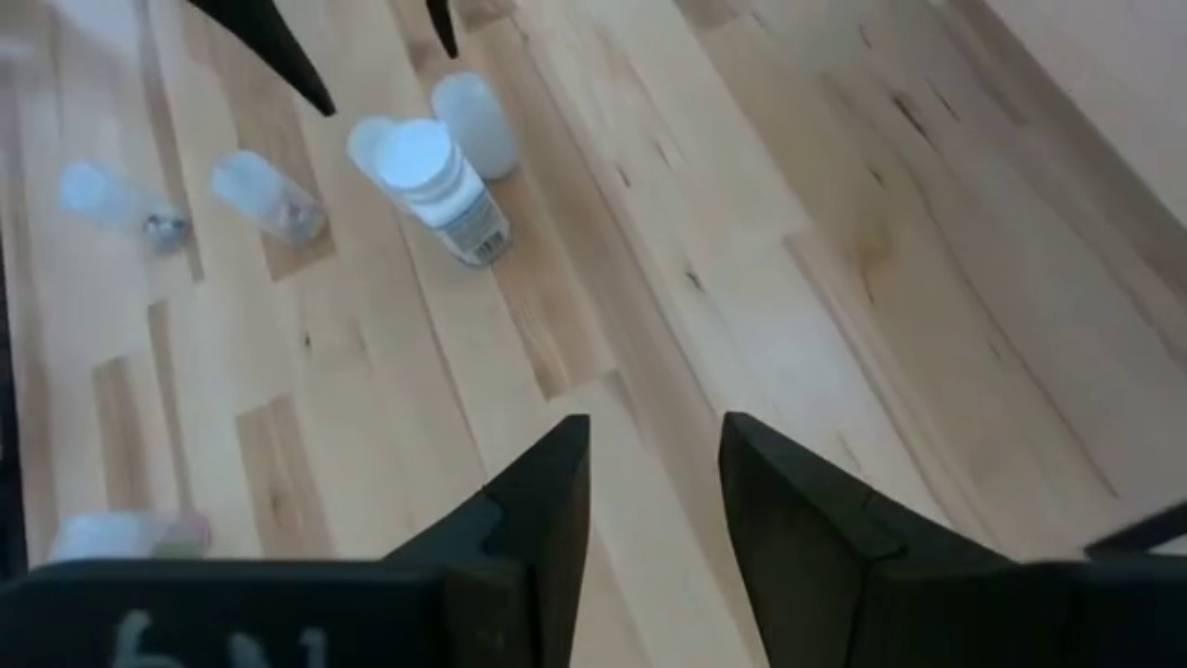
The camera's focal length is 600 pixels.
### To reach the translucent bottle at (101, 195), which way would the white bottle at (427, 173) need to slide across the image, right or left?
left

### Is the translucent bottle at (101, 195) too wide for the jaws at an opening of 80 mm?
no

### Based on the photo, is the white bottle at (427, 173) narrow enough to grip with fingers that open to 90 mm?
yes

